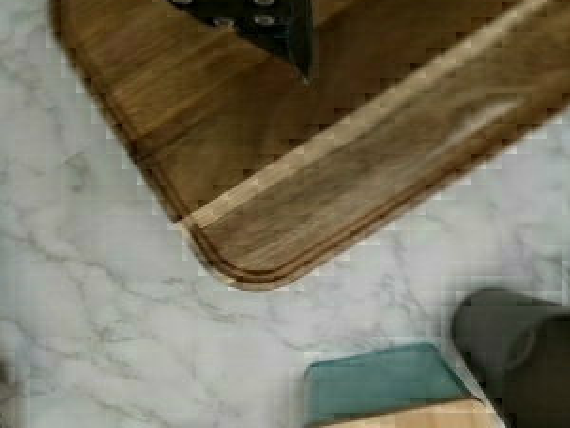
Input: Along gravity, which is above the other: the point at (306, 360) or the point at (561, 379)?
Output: The point at (561, 379)
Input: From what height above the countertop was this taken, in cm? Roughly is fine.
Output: 49cm
